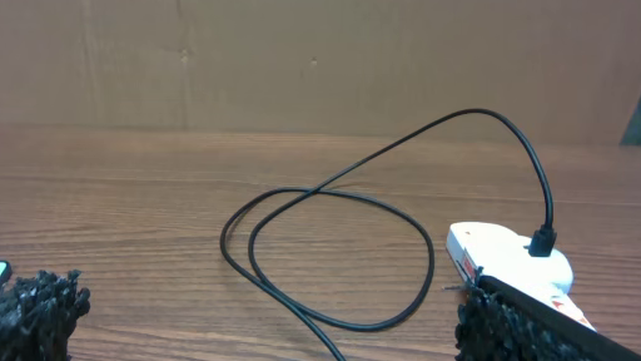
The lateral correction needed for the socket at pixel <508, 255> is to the right.
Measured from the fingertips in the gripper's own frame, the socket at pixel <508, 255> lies 17.3 cm to the right, 12.5 cm down and 16.7 cm forward.
